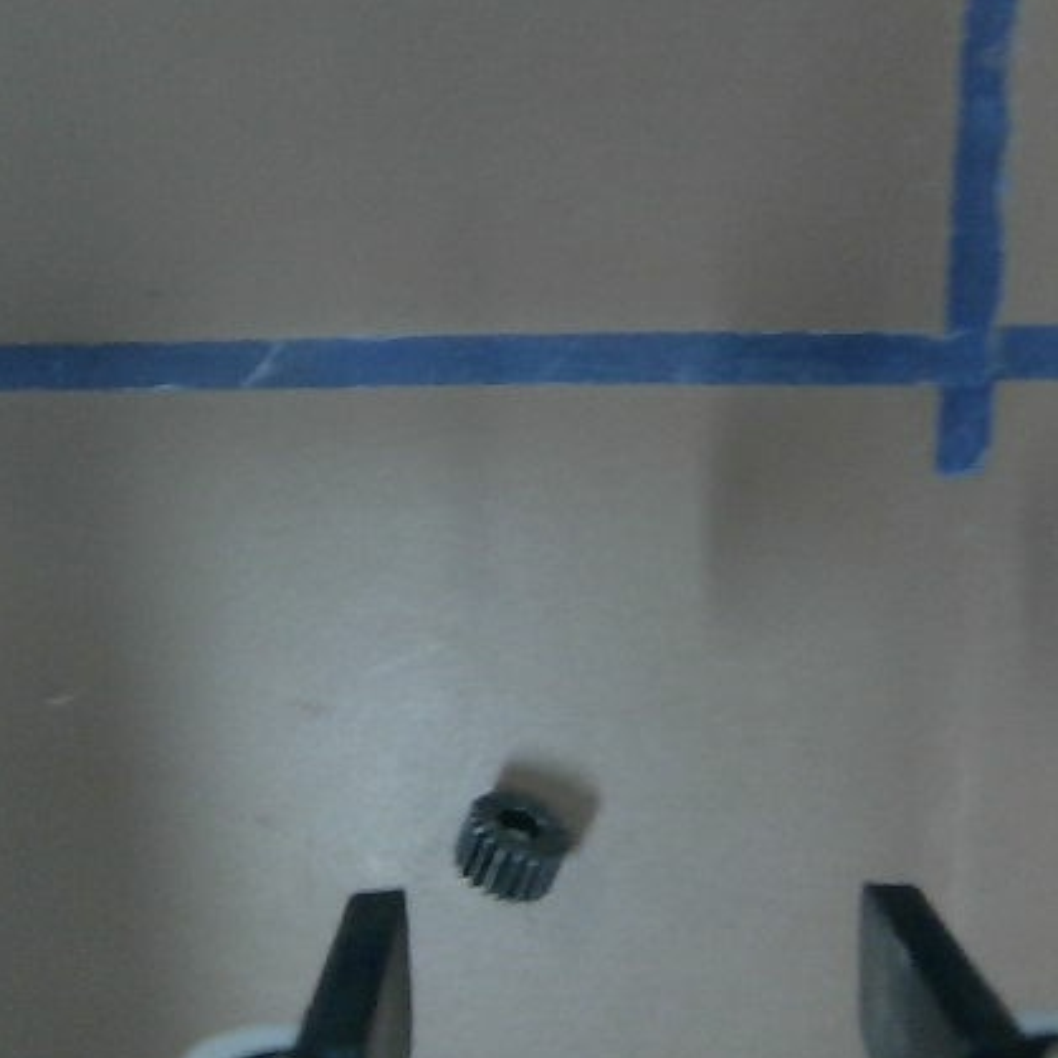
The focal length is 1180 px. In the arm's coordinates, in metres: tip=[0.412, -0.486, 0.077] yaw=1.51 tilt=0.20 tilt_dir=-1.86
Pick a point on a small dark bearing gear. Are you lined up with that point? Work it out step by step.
Small dark bearing gear: at (515, 846)
Going straight down, the gripper lands at: (680, 777)
Gap right in the image ≈ -0.034 m
Gap up in the image ≈ -0.014 m
Image right, in the arm's axes = (cos(yaw), sin(yaw)) = (cos(1.51), sin(1.51)) = (0.061, 0.998)
Image up, in the arm's axes = (-sin(yaw), cos(yaw)) = (-0.998, 0.061)
Move = gap right * image right + gap up * image up = -0.034 * (0.061, 0.998) + (-0.014) * (-0.998, 0.061) = (0.012, -0.035) m
Goal = tip + move = (0.412, -0.486) + (0.012, -0.035) = (0.424, -0.521) m
Distance to move = sqrt(0.012^2 + (-0.035)^2) = 0.037 m
Lined up (within 0.02 m)? 0.037 >= 0.02, so no
